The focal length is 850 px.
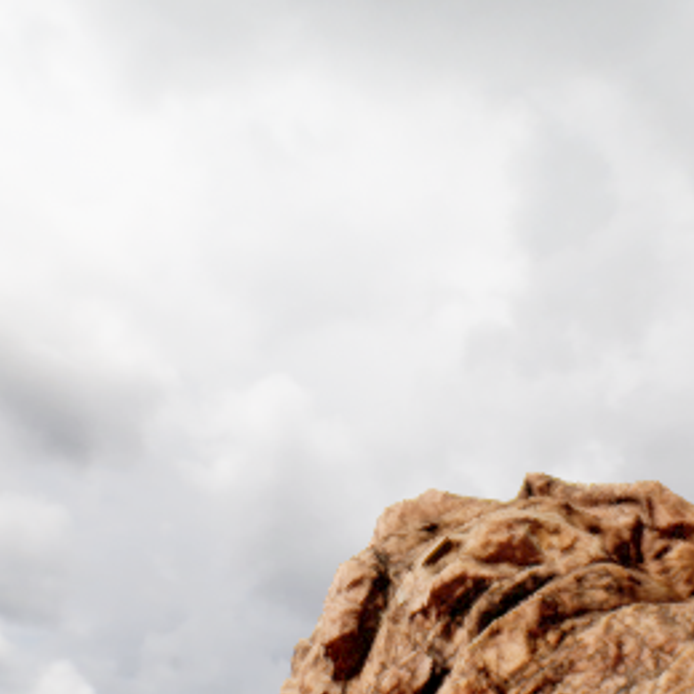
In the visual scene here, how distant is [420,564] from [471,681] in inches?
205

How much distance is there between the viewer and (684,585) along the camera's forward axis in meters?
31.6

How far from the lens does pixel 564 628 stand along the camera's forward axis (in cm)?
2649

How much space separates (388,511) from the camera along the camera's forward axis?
3484 cm

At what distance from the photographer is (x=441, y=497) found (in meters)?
35.9

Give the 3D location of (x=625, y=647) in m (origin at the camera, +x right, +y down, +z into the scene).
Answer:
(8.48, 9.53, 25.61)

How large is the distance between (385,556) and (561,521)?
22.3ft

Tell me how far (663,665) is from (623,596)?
344cm

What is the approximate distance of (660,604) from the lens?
89.6 ft

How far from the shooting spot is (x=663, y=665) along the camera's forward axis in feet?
82.1

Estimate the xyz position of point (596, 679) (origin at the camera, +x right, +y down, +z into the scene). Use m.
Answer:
(7.38, 10.20, 24.93)

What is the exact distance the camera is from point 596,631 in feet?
85.6

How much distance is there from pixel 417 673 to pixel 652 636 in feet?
23.9

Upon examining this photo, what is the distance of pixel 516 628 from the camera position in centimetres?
2625

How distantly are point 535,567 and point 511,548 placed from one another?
1.01 m

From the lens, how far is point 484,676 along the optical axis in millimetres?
24995

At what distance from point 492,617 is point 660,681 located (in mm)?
5250

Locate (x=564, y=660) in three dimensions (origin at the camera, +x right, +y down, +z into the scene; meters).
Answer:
(6.54, 9.81, 25.34)
